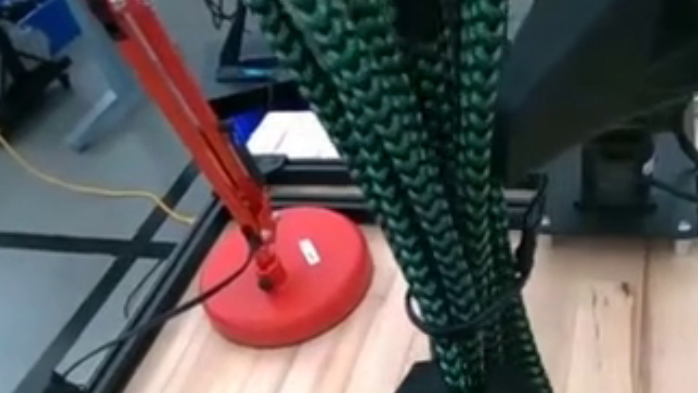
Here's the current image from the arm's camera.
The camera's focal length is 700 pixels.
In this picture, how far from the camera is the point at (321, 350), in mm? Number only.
546

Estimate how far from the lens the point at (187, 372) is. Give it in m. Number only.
0.562

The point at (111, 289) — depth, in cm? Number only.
208.3

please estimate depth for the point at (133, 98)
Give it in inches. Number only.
117.1

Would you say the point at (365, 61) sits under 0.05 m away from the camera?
No.

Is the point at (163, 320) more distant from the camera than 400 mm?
Yes.

